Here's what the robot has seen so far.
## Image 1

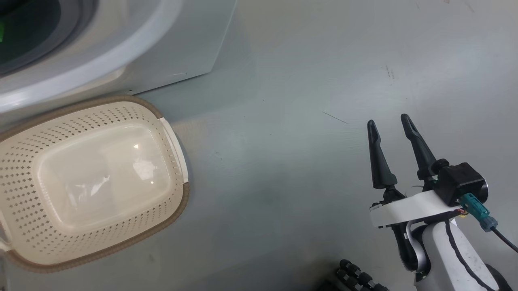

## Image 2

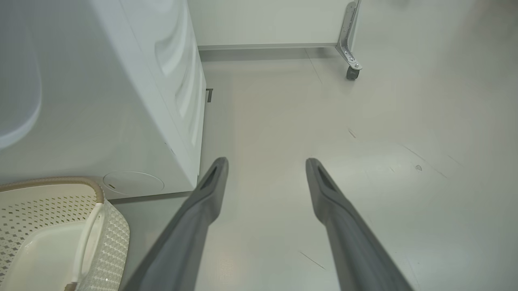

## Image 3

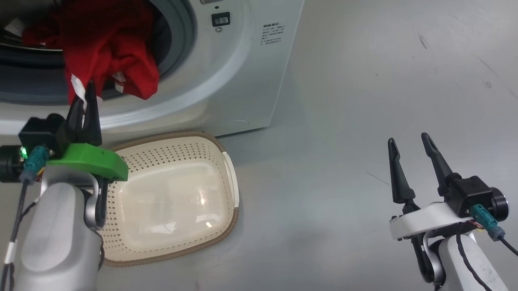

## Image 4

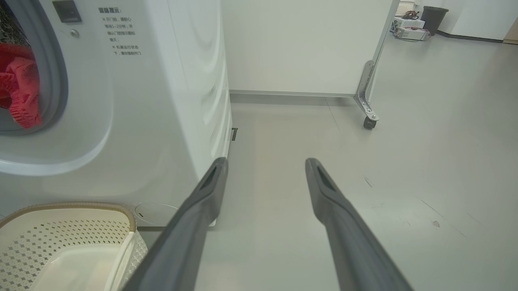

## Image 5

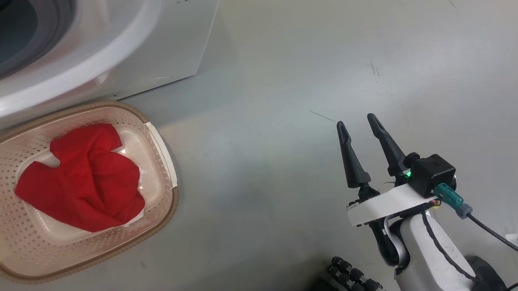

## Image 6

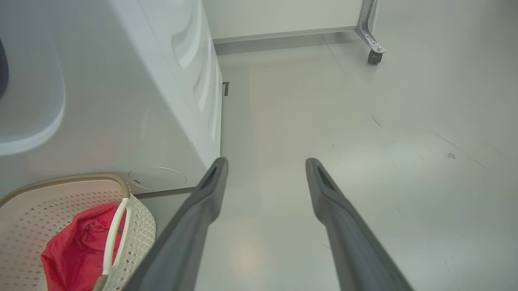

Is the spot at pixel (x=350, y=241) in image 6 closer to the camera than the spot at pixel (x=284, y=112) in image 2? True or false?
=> true
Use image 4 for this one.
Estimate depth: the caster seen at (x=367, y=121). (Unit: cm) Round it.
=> 83
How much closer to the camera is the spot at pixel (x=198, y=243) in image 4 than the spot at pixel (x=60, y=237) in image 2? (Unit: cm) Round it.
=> 34
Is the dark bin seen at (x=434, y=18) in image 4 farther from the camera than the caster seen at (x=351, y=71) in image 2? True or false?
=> true
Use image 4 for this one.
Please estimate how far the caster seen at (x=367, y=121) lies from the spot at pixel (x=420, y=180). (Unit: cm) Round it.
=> 30
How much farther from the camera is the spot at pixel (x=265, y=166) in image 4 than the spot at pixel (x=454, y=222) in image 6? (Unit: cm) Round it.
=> 28
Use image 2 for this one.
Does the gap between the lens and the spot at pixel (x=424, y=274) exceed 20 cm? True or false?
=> true
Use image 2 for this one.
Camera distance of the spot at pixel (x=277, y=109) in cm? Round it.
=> 68
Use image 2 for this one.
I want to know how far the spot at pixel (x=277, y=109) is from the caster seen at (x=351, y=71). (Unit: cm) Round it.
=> 36
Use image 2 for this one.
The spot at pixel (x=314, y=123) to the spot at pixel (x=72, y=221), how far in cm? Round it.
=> 67
